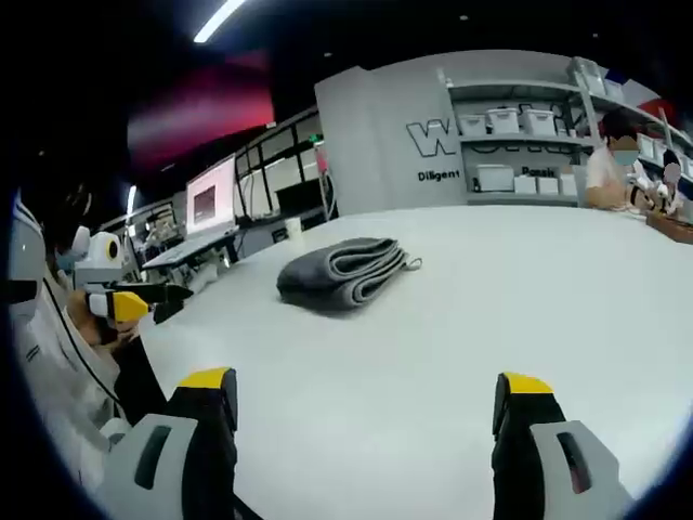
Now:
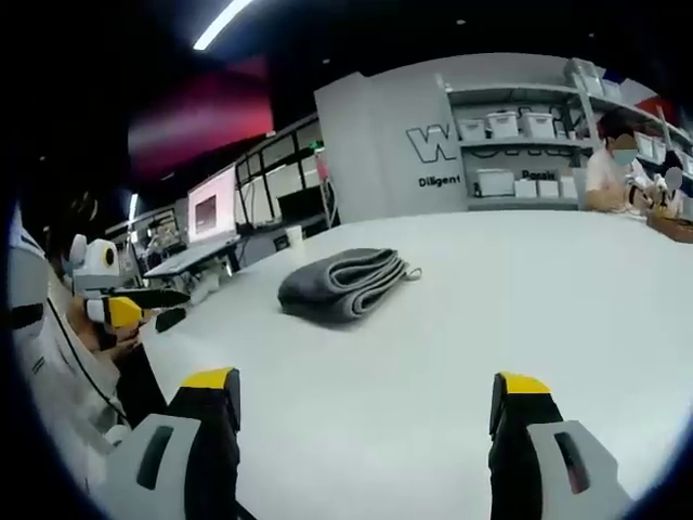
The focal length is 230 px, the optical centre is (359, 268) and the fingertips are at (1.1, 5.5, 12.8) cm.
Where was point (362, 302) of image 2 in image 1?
[362, 290]
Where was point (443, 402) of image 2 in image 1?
[445, 393]
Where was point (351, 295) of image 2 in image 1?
[351, 283]
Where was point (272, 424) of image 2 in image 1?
[271, 415]
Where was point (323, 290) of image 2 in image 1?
[323, 278]
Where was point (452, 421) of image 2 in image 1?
[453, 414]
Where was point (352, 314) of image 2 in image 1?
[352, 302]
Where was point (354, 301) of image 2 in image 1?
[354, 289]
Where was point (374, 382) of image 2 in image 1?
[375, 371]
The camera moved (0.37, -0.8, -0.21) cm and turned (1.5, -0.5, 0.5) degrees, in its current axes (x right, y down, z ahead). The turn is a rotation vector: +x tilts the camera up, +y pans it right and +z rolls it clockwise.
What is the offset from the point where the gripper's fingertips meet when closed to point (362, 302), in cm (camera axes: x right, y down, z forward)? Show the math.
In image 1: (362, 290)
Lens distortion: small
Corrected for the turn = (362, 290) rotated by (-1.5, 0.5, -0.5) degrees = (364, 296)
Parallax in y = 296 − 302 = -6 px, too small to triangulate
Depth by eye ≈ 32.6 cm
Right of the camera ≈ 0.3 cm
Down from the camera ≈ 5.0 cm
From the fingertips = (right, down, depth) − fingertips = (0.3, 5.0, 32.6) − (1.1, 5.5, 12.8) = (-0.8, -0.5, 19.8) cm
If I closed now, would that point be between the fingertips? no
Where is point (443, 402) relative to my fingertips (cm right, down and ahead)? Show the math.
In image 1: (445, 393)
Lens distortion: too large to triangulate
Depth by eye ≈ 16.5 cm
Right of the camera ≈ 7.2 cm
Down from the camera ≈ 11.7 cm
From the fingertips = (right, down, depth) − fingertips = (7.2, 11.7, 16.5) − (1.1, 5.5, 12.8) = (6.1, 6.2, 3.7) cm
If I closed now, would that point be between the fingertips? no
